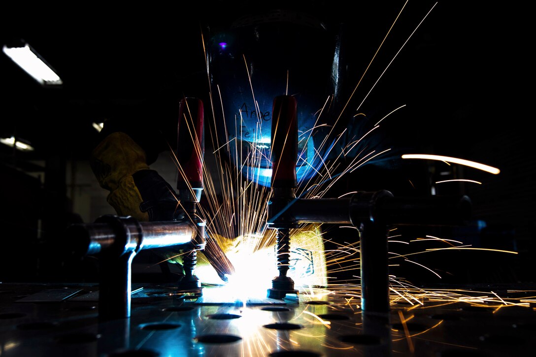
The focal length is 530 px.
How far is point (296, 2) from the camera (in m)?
0.93
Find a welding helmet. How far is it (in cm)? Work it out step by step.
Position in the image: (266, 78)
Edge pixels: (268, 185), (278, 8)
Size in the image = √((278 − 268)² + (185 − 8)²) = 177 px
Actual size ≈ 32.0 cm
Distance = focal length × actual size / size in the image = 530 × 32.0 / 177 = 95.8 cm
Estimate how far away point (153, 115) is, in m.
1.38
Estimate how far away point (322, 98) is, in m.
0.97
